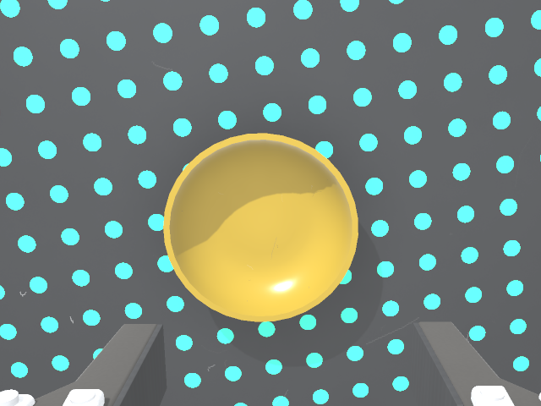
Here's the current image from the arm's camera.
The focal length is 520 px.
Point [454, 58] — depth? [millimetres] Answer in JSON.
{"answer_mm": 256}
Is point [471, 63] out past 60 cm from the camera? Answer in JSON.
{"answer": false}
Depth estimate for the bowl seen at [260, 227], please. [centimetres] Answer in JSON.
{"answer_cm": 27.1}
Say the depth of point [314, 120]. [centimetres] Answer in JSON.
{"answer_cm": 26.3}
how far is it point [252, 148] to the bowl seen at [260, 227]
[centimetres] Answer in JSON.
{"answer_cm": 4.3}
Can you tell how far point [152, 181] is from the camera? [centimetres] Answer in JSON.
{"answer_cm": 27.1}
